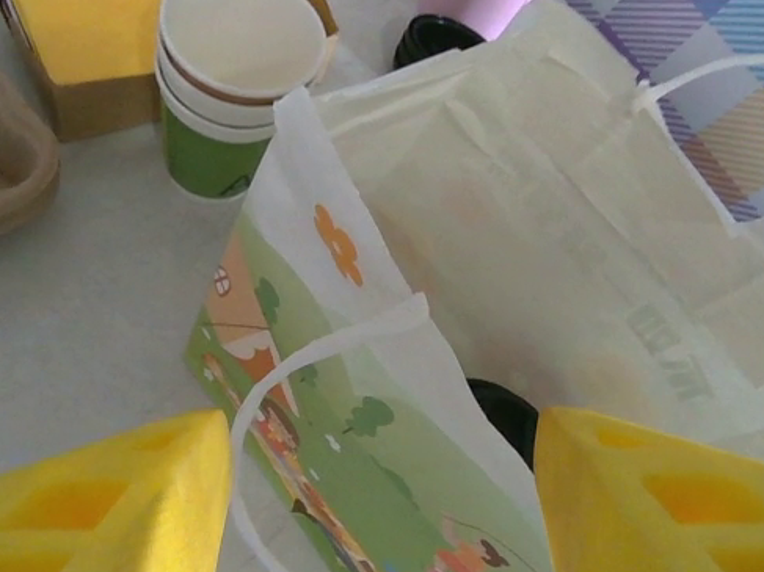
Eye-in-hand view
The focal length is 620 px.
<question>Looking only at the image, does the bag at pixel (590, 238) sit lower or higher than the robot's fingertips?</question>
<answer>Higher.</answer>
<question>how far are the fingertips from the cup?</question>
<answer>Roughly 256mm.</answer>
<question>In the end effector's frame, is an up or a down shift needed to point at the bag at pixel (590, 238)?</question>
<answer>Down.</answer>
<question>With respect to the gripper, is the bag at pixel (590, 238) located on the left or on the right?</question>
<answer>Right.</answer>
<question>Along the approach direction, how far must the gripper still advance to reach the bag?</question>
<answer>Roughly 167mm.</answer>
